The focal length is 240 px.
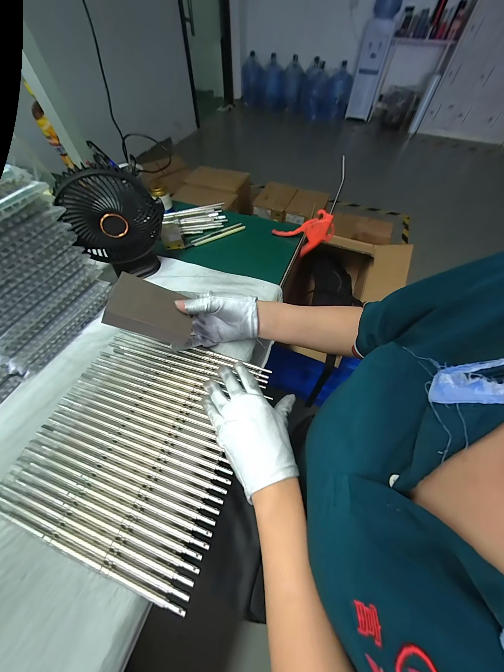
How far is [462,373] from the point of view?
151 mm

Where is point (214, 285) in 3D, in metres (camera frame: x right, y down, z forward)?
(-0.072, -0.095, 0.451)

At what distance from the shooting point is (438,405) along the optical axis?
0.509 ft

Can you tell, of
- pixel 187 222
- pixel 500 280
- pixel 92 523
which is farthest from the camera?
pixel 187 222

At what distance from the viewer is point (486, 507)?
0.135 m

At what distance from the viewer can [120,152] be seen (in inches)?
23.92

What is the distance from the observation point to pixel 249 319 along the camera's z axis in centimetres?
33.0

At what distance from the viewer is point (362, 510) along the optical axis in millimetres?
179

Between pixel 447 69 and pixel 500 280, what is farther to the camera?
pixel 447 69

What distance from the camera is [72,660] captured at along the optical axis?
20.7 cm

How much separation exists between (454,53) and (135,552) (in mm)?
1944

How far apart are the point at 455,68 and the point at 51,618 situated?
86.08 inches

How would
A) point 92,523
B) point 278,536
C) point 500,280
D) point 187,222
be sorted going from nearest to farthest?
point 500,280 < point 278,536 < point 92,523 < point 187,222

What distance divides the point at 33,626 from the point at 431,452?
1.248 feet

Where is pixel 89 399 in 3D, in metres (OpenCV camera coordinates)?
(-0.233, 0.091, 0.340)

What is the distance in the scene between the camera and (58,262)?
13.35 inches

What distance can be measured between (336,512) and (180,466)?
18.1cm

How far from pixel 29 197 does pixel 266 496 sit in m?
0.418

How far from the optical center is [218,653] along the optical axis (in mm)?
764

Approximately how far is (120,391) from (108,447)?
0.245 ft

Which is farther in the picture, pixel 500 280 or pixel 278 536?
pixel 278 536

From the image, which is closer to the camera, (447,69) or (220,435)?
(220,435)

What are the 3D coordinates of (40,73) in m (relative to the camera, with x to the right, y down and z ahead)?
(-0.334, -0.414, 0.374)
